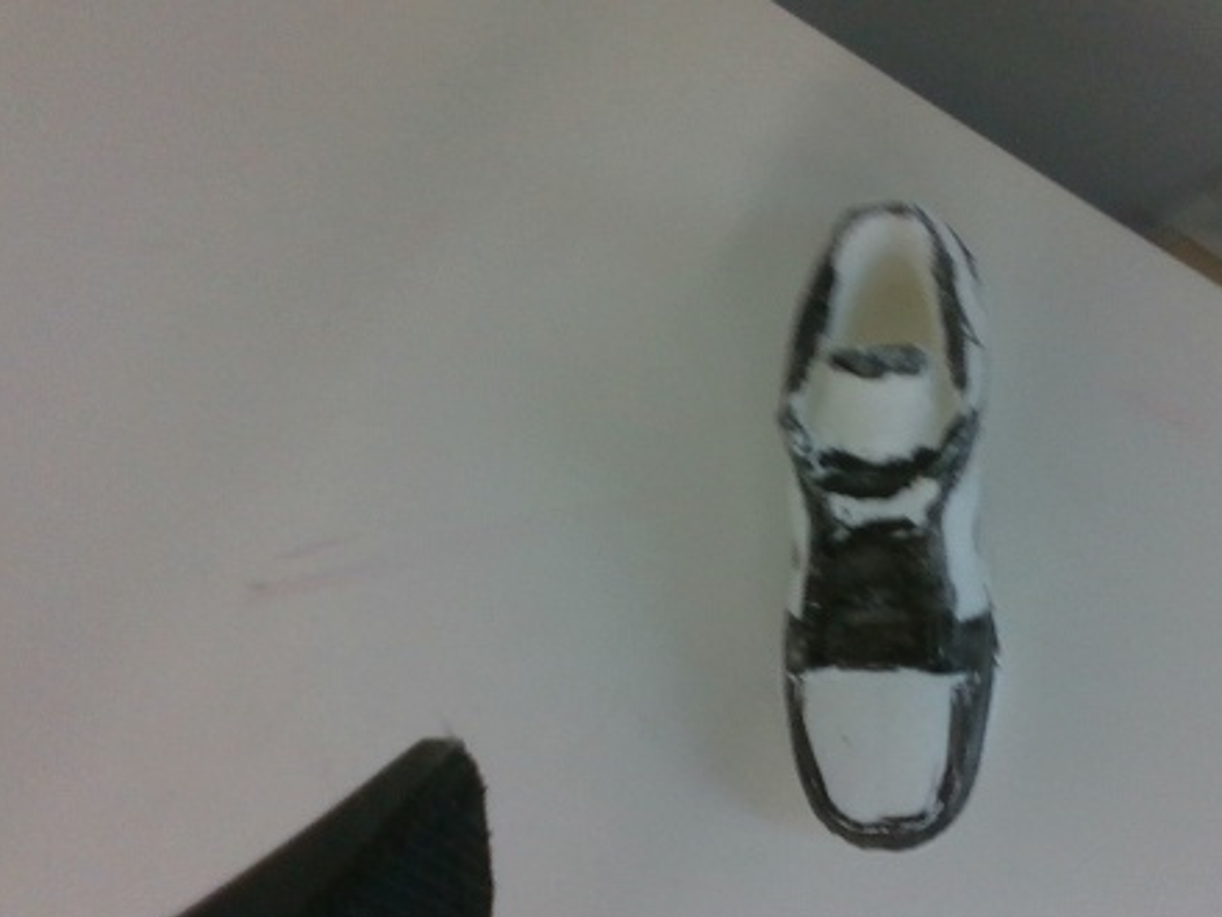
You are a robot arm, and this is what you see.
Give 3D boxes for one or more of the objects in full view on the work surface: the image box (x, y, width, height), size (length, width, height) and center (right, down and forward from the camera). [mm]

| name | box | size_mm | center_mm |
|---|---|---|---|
| black and white shoe | [778, 203, 219, 647] | [153, 49, 73] | [72, 19, 309] |

